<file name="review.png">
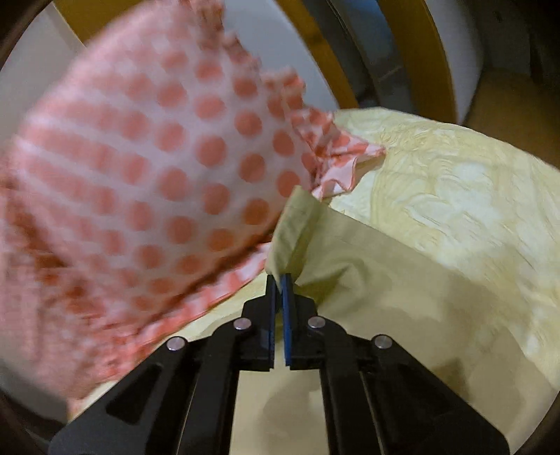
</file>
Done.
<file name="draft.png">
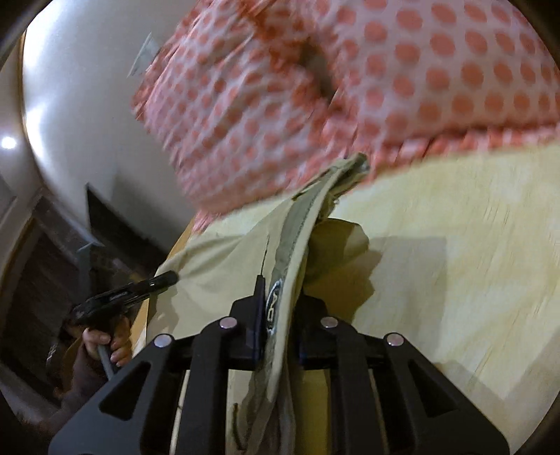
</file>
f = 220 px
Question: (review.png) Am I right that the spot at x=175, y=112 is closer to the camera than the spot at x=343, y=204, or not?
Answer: Yes.

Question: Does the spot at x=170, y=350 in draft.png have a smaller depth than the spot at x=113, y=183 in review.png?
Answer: Yes.

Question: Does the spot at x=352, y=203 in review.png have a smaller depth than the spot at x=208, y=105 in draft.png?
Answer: Yes.

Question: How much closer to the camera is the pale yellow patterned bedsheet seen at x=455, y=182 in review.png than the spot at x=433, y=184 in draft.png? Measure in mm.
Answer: 56 mm.

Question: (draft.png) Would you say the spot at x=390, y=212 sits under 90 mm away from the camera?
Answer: No.

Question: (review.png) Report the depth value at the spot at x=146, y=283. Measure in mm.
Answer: Around 170 mm.

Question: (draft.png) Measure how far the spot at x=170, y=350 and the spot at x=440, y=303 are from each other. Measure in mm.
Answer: Around 169 mm.

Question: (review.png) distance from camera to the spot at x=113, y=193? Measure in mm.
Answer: Around 132 mm.

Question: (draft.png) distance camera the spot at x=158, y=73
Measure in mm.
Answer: Around 362 mm.

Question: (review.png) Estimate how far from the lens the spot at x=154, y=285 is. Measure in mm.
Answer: Around 174 mm.

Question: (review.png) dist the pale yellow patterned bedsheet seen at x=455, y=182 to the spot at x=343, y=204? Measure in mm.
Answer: Around 104 mm.

